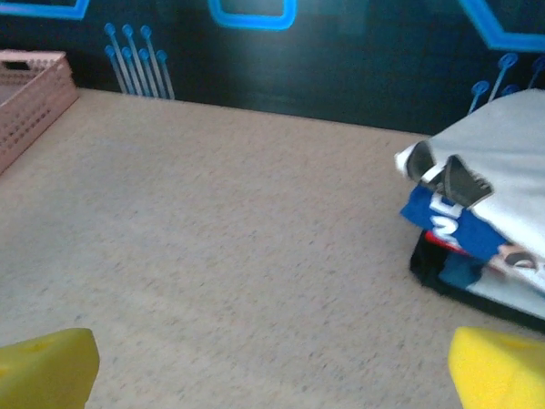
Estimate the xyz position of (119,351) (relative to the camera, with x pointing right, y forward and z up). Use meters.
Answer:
(-0.154, 0.351, -0.148)

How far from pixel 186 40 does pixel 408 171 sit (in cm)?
43.5

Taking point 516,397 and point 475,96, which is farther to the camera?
point 475,96

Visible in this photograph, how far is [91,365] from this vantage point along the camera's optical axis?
90mm

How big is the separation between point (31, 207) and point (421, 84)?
1.910 feet

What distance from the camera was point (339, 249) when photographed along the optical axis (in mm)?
421

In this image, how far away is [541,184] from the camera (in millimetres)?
280

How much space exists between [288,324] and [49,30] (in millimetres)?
688

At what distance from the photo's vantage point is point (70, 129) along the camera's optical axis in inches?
24.78

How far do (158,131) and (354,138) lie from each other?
12.85 inches

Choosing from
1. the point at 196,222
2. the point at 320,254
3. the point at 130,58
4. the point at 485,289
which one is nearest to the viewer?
the point at 485,289

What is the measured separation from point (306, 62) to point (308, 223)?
0.828ft

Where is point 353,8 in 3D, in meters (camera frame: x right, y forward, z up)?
(0.105, 0.467, 0.254)

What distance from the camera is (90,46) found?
65.1cm

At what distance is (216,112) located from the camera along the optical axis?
0.64m

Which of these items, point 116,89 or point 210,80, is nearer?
point 210,80

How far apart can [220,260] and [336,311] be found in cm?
14.4

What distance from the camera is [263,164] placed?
1.750 feet

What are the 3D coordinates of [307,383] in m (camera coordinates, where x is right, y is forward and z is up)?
(0.032, 0.322, -0.164)

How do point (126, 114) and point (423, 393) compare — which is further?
point (126, 114)

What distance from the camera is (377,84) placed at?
52.6cm

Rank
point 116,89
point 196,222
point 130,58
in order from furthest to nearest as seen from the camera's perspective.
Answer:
point 116,89, point 130,58, point 196,222

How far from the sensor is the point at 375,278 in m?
0.39
